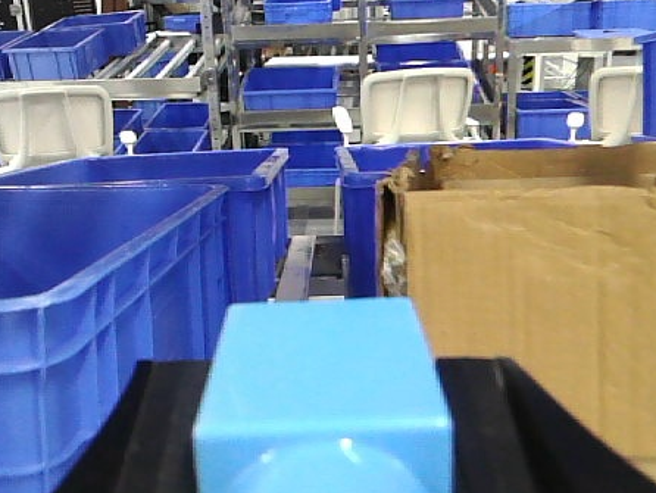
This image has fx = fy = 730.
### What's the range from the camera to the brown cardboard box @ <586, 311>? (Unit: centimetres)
The depth is 41.1 centimetres.

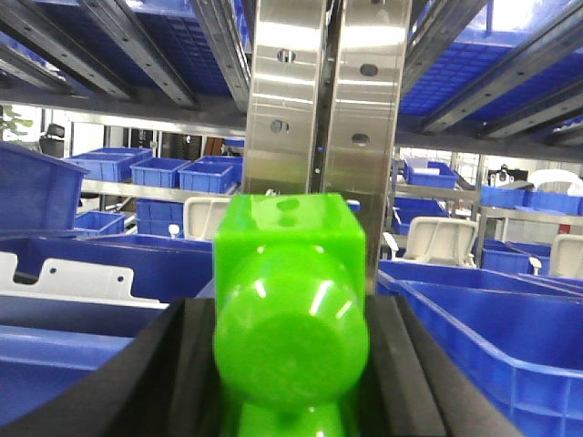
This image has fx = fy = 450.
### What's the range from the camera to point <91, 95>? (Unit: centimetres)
The depth is 95.7 centimetres.

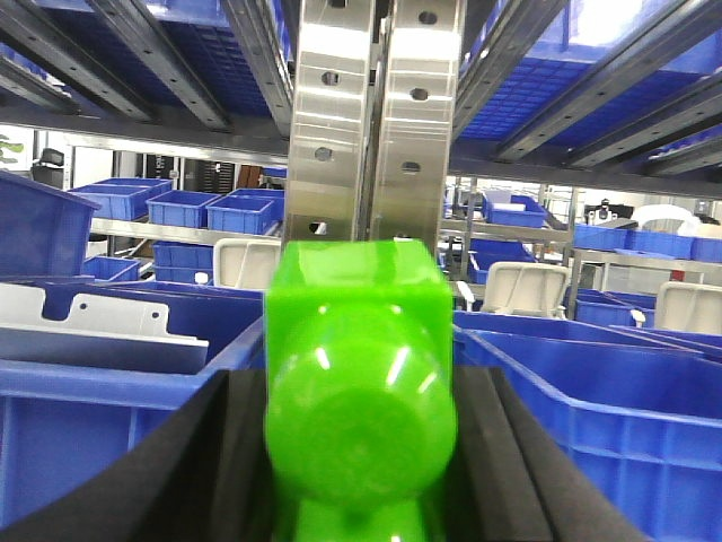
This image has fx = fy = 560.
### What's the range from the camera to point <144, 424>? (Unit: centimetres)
The depth is 28.3 centimetres.

